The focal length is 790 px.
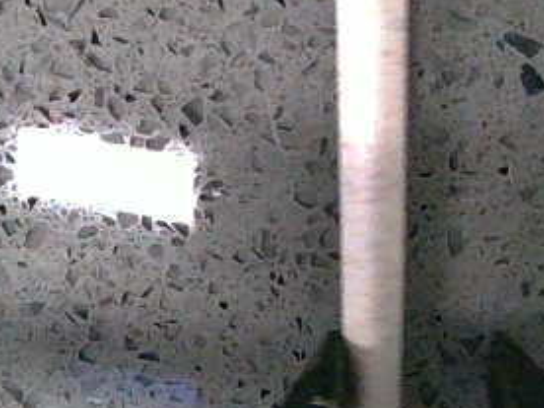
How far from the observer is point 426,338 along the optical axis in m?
0.098

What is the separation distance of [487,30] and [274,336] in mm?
46

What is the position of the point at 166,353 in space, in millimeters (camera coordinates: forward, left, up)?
(103, 13, -19)

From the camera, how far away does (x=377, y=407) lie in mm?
99

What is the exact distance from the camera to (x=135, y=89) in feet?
0.306

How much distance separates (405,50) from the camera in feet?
0.288

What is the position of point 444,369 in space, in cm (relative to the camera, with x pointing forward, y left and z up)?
(9.9, -2.2, -2.1)

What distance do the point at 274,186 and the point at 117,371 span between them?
0.033 m

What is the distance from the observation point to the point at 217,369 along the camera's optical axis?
0.103 meters

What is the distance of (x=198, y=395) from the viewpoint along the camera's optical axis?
104 mm

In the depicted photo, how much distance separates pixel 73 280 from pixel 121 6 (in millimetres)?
35

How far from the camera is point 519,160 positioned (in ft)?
0.298

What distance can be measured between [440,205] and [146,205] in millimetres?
36

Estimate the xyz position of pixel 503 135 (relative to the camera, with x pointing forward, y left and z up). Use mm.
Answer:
(90, -27, 8)

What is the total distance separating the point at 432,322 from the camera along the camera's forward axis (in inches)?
3.85

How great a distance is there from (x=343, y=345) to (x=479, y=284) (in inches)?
0.72

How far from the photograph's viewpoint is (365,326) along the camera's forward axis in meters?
0.096

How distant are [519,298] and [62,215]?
0.057 metres
